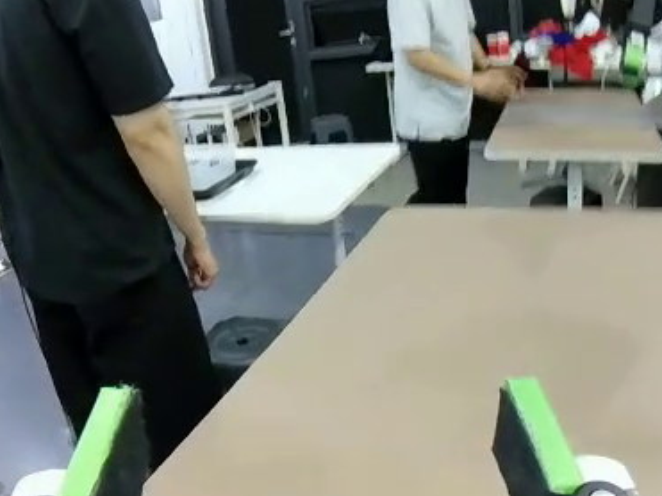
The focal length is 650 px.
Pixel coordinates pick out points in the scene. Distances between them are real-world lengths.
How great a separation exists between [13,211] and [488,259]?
863 mm

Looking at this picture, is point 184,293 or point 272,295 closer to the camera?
point 184,293

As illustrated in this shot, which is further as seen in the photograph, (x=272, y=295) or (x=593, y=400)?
(x=272, y=295)

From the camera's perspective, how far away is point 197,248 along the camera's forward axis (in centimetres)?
122.0

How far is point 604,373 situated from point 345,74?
4813 millimetres

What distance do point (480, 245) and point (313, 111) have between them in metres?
4.585

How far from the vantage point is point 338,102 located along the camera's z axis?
5.355 m

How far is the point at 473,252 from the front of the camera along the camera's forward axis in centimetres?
103.7

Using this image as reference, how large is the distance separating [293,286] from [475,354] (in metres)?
2.449

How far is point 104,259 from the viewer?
1109 millimetres

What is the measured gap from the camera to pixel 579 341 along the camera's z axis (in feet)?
2.463

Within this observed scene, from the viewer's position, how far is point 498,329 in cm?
80.5

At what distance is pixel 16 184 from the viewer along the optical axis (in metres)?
1.077

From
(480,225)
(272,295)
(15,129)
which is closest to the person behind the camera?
(15,129)

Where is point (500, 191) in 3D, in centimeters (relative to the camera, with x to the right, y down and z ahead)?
(105.7, -34.5, 392.6)

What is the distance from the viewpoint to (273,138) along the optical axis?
5037 millimetres

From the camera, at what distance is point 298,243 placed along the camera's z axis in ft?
12.112

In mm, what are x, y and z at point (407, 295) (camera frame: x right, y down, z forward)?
(110, 68, 922)

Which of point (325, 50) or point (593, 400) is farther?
point (325, 50)

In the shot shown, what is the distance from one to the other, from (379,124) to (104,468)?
17.361 ft

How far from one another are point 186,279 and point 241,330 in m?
0.585

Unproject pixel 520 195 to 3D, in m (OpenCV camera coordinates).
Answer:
(1.149, -0.314, 3.805)

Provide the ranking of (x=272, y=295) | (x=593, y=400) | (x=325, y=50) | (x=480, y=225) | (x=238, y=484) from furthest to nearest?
(x=325, y=50) → (x=272, y=295) → (x=480, y=225) → (x=593, y=400) → (x=238, y=484)
